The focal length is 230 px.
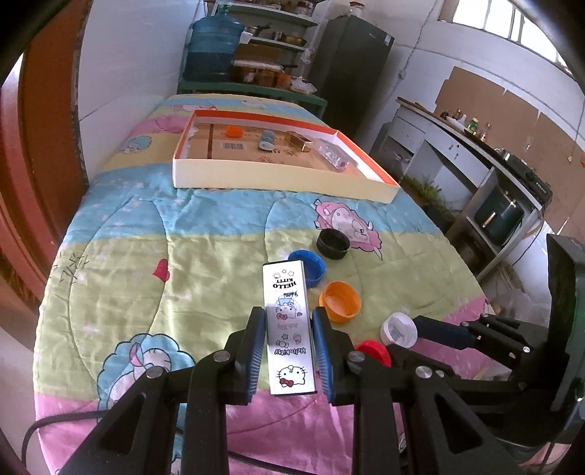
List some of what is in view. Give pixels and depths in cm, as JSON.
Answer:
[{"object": "long white cartoon-printed rectangular box", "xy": [289, 322], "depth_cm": 11.7}]

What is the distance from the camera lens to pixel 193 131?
30.8 centimetres

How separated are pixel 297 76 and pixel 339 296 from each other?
2.341 m

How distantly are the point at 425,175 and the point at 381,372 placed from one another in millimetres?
1671

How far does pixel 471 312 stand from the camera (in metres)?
0.204

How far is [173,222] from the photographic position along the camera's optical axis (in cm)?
17.2

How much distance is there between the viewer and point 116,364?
8.9cm

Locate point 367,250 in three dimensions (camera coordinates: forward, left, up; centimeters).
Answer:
(21.9, -7.9, 0.4)

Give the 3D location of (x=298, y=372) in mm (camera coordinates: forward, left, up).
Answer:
(103, -4, -60)

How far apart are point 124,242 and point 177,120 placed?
13.36 inches

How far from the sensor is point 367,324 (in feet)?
0.523

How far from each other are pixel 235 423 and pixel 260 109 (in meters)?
0.668

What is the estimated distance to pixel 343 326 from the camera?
15.3 cm

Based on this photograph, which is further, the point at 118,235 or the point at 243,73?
the point at 243,73

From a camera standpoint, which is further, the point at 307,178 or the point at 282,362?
the point at 307,178

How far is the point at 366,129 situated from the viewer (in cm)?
213.2

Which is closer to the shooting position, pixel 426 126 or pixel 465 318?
pixel 465 318

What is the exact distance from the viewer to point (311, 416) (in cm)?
10.5
